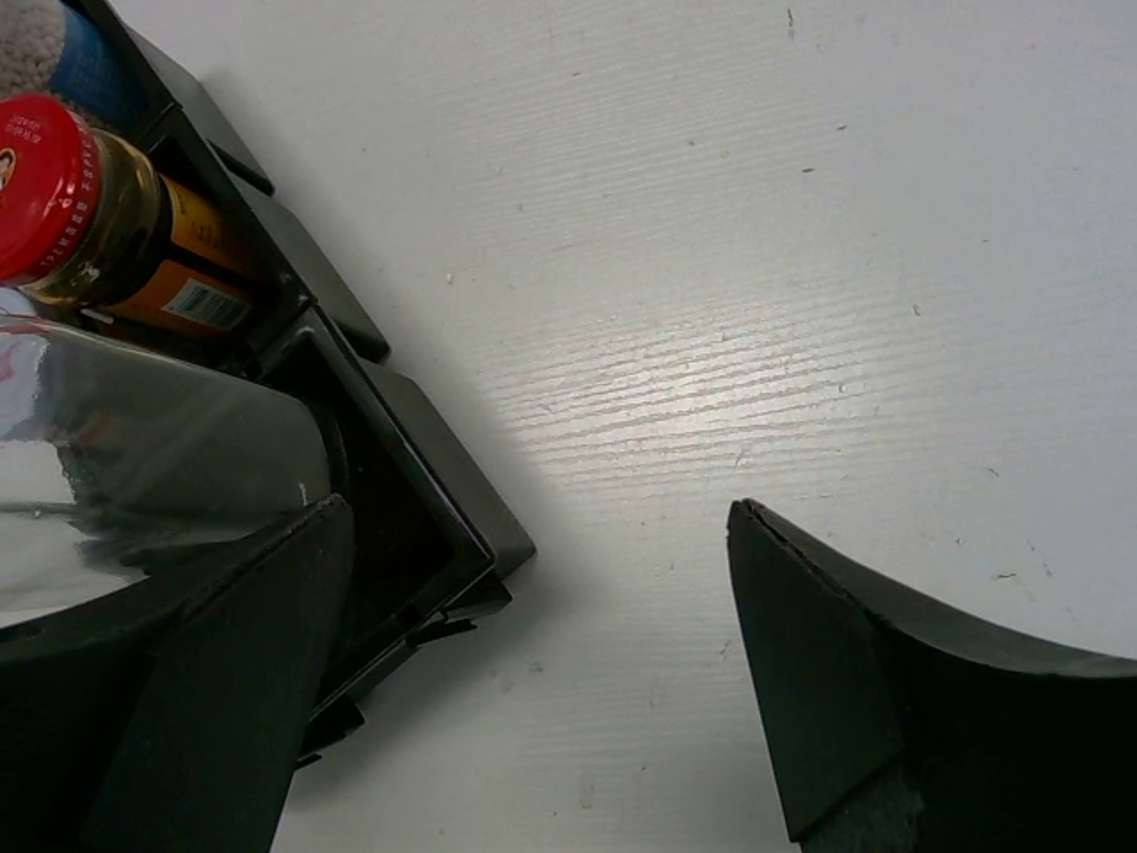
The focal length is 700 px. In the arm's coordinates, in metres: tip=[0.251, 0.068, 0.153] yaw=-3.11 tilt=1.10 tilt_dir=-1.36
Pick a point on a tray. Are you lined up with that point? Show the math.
Tray: pixel (441, 466)
Spot straight below the gripper: (664, 539)
Gap right in the picture ≈ -0.068 m
Gap up in the picture ≈ 0.023 m
Picture right, in the arm's axes = (cos(yaw), sin(yaw)) = (cos(-3.11), sin(-3.11)) = (-1.000, -0.032)
Picture up, in the arm's axes = (-sin(yaw), cos(yaw)) = (0.032, -1.000)
Move = gap right × picture right + gap up × picture up = -0.068 × (-1.000, -0.032) + 0.023 × (0.032, -1.000) = (0.069, -0.021) m
New position = tip + move = (0.251, 0.068) + (0.069, -0.021) = (0.320, 0.047) m
Length of the move = √(0.069² + (-0.021)²) = 0.072 m
Lined up (within 0.02 m)? 0.072 ≥ 0.02, so no
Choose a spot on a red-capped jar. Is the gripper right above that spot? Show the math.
Red-capped jar: pixel (54, 180)
Spot straight below the gripper: (664, 539)
Gap right in the picture ≈ -0.168 m
Gap up in the picture ≈ 0.107 m
Picture right, in the arm's axes = (cos(yaw), sin(yaw)) = (cos(-3.11), sin(-3.11)) = (-1.000, -0.032)
Picture up, in the arm's axes = (-sin(yaw), cos(yaw)) = (0.032, -1.000)
Move = gap right × picture right + gap up × picture up = -0.168 × (-1.000, -0.032) + 0.107 × (0.032, -1.000) = (0.171, -0.102) m
New position = tip + move = (0.251, 0.068) + (0.171, -0.102) = (0.422, -0.034) m
Length of the move = √(0.171² + (-0.102)²) = 0.199 m
Lined up (within 0.02 m)? 0.199 ≥ 0.02, so no
